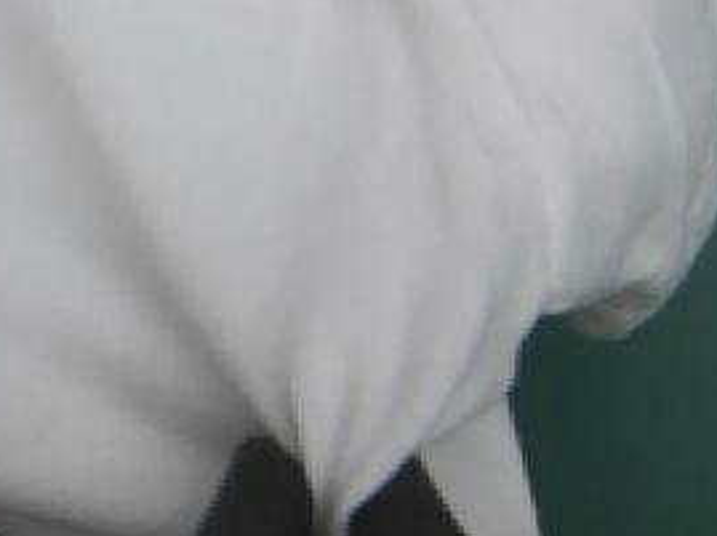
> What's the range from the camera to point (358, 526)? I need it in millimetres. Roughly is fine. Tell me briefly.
About 103mm.
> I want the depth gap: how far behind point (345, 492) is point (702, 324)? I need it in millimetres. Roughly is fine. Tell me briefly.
Something like 164mm.
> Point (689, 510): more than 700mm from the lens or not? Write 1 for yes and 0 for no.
0
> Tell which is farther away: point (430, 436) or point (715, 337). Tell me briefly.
It would be point (715, 337).
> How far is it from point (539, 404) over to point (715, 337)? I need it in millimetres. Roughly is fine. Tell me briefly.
It comes to 38mm.
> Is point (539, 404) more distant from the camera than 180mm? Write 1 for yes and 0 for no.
1
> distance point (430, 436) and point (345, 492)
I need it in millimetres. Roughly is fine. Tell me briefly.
Straight line: 13mm.
